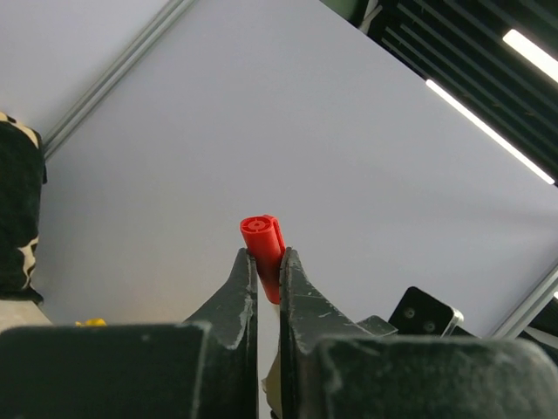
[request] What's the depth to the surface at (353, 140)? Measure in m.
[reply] 0.833
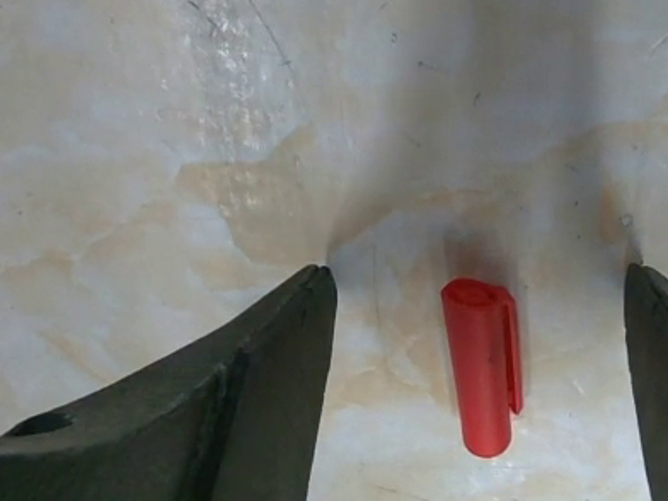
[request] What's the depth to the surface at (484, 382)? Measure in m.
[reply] 0.154
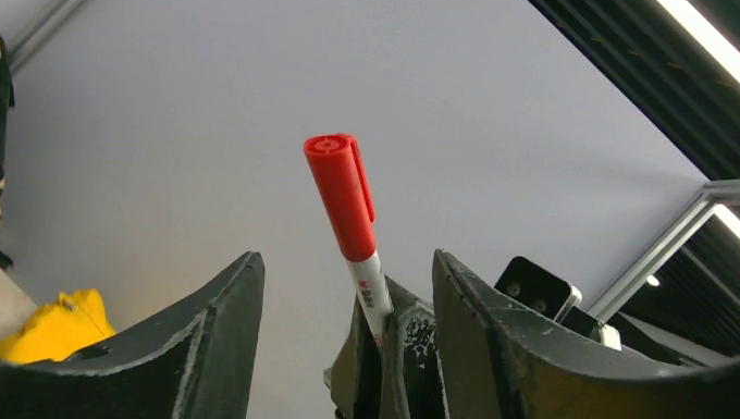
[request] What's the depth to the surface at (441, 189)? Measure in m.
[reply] 0.812
